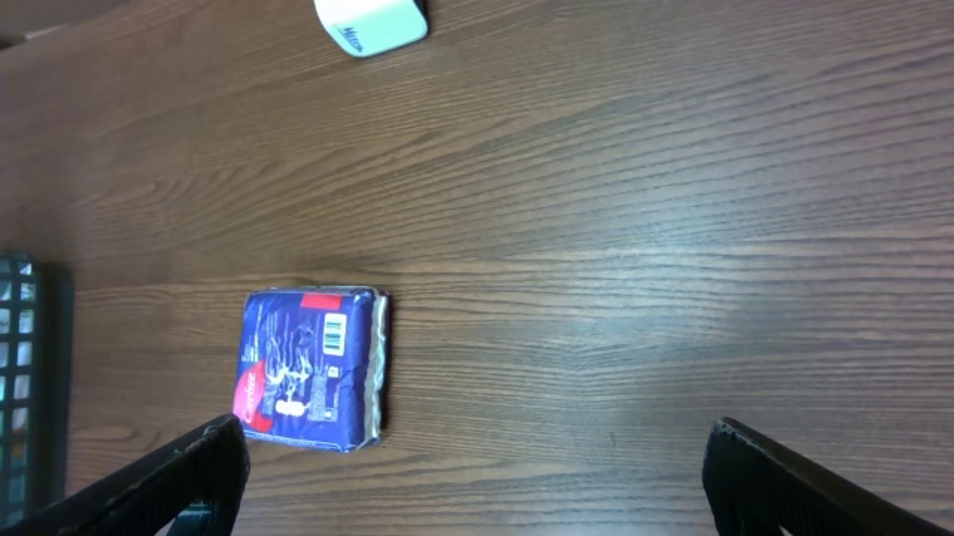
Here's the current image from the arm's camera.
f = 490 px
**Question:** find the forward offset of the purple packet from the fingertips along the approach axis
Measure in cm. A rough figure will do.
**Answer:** 25 cm

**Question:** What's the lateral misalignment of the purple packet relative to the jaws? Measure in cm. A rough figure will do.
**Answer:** left 14 cm

